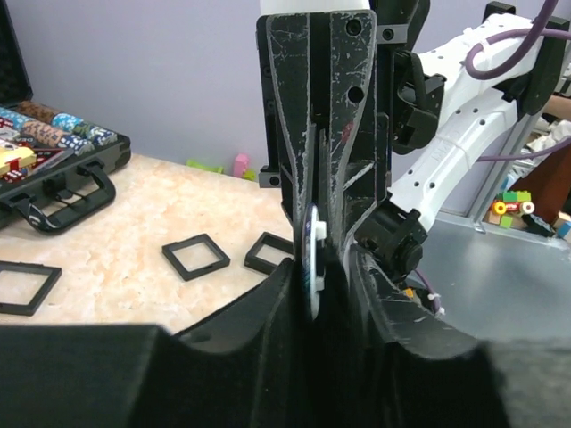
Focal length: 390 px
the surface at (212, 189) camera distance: 724 mm
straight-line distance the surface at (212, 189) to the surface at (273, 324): 649 mm
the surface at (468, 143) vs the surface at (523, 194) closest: the surface at (468, 143)
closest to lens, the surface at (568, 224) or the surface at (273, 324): the surface at (273, 324)
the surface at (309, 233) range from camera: 141 mm
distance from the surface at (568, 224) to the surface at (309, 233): 939 mm
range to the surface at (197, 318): 481 mm
